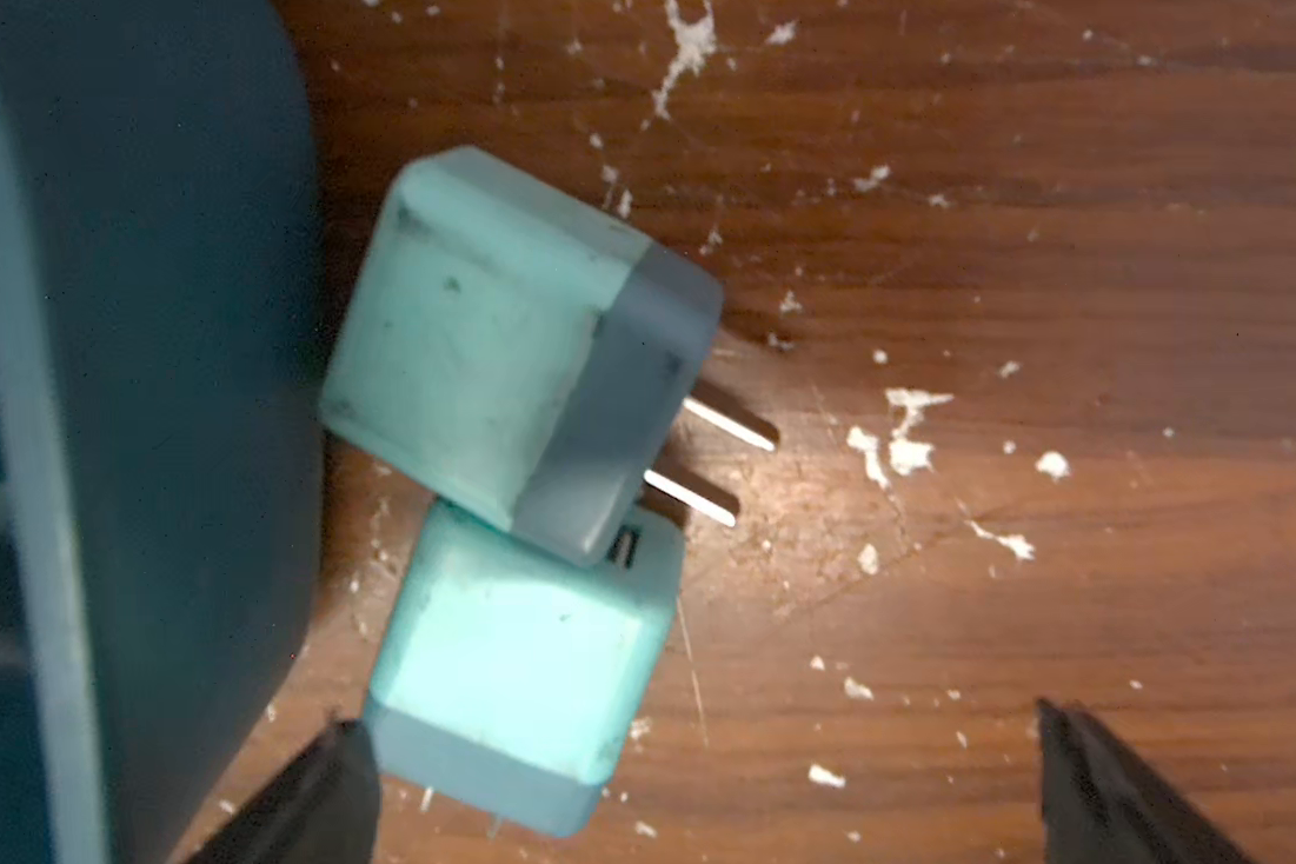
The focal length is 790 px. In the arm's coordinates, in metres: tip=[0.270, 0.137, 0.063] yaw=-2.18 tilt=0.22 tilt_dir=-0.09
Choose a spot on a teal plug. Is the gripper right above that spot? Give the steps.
Teal plug: at (524, 644)
Going straight down, the gripper lands at: (723, 542)
Gap right in the image: about -0.028 m
Gap up in the image: about -0.001 m
Image right, in the arm's axes = (cos(yaw), sin(yaw)) = (cos(-2.18), sin(-2.18)) = (-0.572, -0.820)
Image up, in the arm's axes = (-sin(yaw), cos(yaw)) = (0.820, -0.572)
Move = gap right * image right + gap up * image up = -0.028 * (-0.572, -0.820) + (-0.001) * (0.820, -0.572) = (0.015, 0.024) m
Target = tip + move = (0.270, 0.137) + (0.015, 0.024) = (0.285, 0.161) m
Length of the move = sqrt(0.015^2 + 0.024^2) = 0.028 m
Lined up (within 0.02 m)? 0.028 >= 0.02, so no
